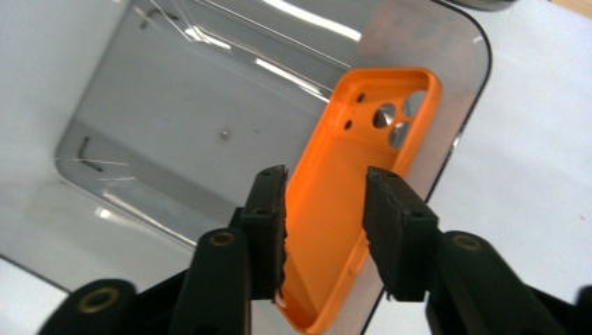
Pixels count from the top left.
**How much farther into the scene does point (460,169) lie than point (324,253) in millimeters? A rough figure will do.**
33 mm.

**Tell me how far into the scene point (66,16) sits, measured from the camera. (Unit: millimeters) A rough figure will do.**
228 mm.

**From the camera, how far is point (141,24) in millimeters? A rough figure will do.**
223 mm.

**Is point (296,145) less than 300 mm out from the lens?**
Yes.

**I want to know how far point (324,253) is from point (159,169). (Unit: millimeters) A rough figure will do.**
133 mm.

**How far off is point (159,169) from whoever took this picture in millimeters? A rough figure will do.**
220 mm.

